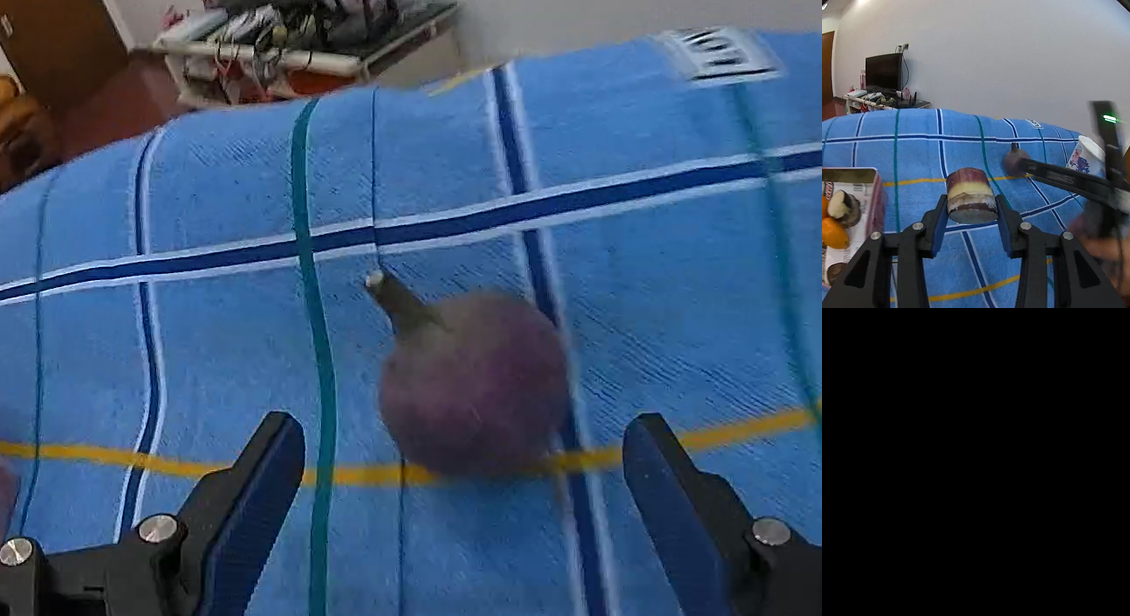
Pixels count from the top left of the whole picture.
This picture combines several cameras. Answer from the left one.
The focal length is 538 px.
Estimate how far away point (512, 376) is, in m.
0.124
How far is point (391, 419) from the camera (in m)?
0.133
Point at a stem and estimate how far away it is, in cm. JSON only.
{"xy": [402, 304], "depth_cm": 13.4}
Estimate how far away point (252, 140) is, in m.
0.190
